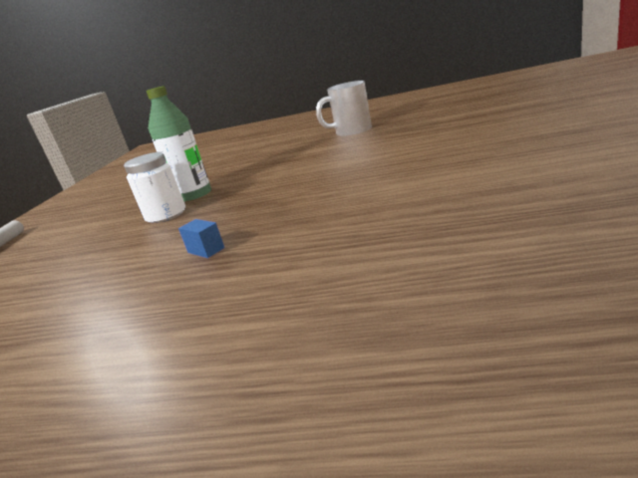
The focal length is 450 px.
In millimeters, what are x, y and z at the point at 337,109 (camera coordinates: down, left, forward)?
(-269, -37, 933)

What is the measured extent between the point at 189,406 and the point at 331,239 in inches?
9.99

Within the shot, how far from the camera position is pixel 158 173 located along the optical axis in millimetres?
677

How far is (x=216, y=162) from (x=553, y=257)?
0.750 meters

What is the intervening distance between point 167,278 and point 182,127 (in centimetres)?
31.5

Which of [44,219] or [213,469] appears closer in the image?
[213,469]

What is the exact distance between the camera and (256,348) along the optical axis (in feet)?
1.225

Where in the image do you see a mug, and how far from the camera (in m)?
(347, 109), 0.923 m

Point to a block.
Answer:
(201, 238)

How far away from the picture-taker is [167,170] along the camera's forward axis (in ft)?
2.272

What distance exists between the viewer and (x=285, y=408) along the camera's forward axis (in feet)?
1.007

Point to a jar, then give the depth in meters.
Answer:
[155,187], 0.680 meters

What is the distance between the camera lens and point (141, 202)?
0.693 m

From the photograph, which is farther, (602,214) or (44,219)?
(44,219)

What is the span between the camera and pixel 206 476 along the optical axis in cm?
27.3

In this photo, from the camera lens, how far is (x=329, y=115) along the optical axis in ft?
3.906

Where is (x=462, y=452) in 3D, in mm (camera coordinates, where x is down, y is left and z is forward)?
(118, -79, 250)

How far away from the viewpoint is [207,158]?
1037 mm

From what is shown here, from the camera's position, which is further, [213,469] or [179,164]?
[179,164]

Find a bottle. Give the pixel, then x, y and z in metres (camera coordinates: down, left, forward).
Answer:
(177,144), at (-0.154, 0.231, 0.740)

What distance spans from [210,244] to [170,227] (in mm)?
157
